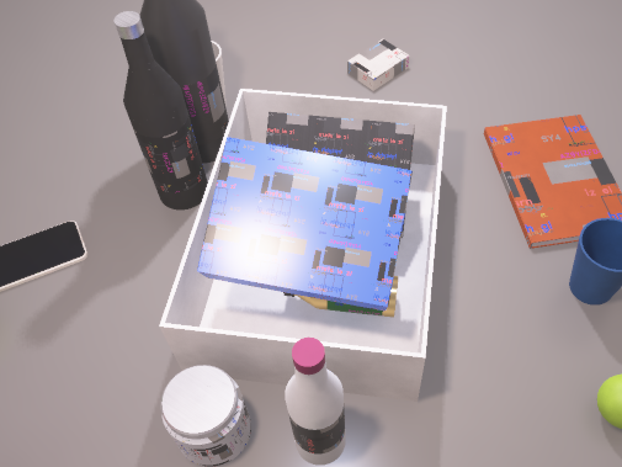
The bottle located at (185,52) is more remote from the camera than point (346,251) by 15.0 cm.
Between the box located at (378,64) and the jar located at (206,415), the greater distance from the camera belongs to the box.
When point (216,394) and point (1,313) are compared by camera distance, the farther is point (1,313).
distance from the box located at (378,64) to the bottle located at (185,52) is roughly 37.6 cm
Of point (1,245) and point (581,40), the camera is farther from point (581,40).
